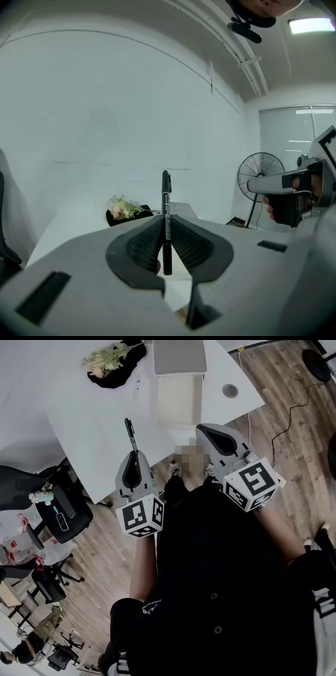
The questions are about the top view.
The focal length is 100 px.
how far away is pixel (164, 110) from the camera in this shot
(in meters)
0.690 meters
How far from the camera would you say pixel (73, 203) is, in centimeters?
42.9 centimeters
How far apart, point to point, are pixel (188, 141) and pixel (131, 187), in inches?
23.3 inches
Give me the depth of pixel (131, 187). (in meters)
0.623 meters
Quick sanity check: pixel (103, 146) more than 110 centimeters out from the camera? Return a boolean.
false
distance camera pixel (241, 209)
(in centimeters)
175.4 centimeters
